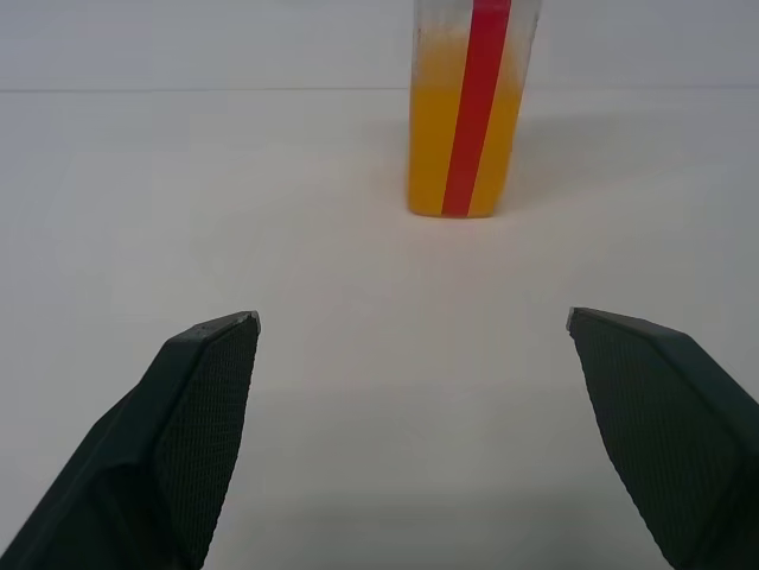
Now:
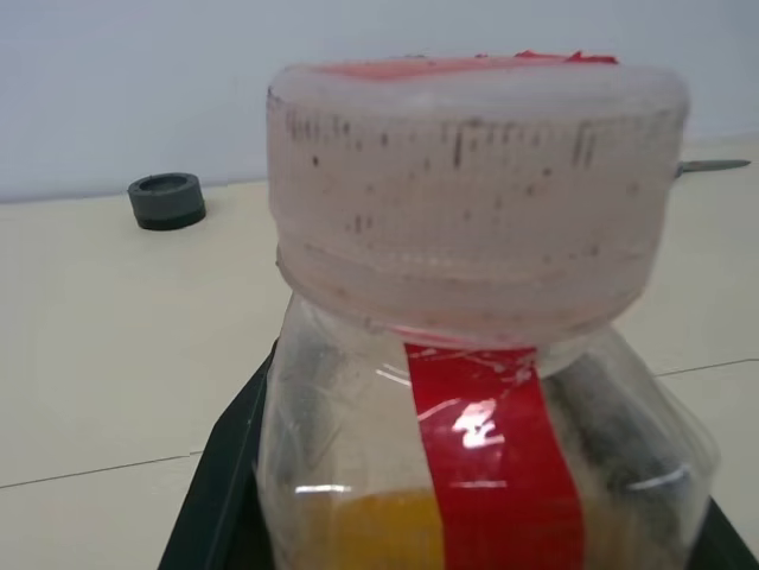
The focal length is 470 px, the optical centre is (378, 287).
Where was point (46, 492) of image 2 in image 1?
[223, 120]
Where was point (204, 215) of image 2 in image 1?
out of view
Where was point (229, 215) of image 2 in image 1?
out of view
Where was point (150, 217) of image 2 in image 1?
out of view
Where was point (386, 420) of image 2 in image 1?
out of view
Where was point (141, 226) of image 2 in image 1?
out of view
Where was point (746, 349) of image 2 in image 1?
out of view
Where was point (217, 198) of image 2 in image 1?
out of view
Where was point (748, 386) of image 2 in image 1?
out of view
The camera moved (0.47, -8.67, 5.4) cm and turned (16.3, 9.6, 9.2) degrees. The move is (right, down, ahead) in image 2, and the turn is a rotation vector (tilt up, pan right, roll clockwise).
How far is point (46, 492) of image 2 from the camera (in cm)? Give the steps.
In image 1: (223, 120)
Lens distortion: small
Corrected for the turn = (223, 120) rotated by (-16.3, -9.6, -9.2) degrees = (125, 286)
Disparity in y = 286 - 492 = -206 px
Pixels from centre = 286 - 287 = -1 px
Depth = (focal length * move down - pixels from centre * move ahead) / disparity = (470 * (-8.67) - (-1) * 5.4) / (-206) = (-4074.9 - (-5.4)) / (-206) = -4069.5 / (-206) = 19.8 cm
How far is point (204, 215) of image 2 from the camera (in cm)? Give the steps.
In image 1: out of view, so can't triangulate
Estimated depth ~ 43.6 cm
